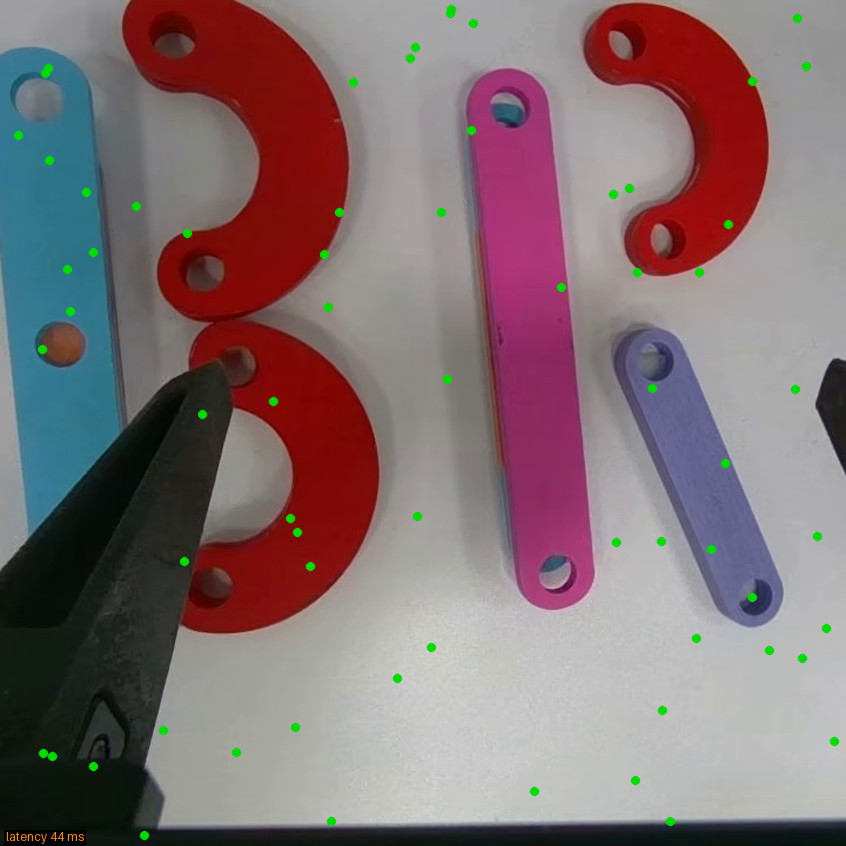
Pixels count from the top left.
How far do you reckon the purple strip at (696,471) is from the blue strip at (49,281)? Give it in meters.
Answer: Roughly 0.160 metres
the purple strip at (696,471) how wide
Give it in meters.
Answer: Roughly 0.020 metres
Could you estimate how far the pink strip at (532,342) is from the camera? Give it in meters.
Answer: Roughly 0.188 metres
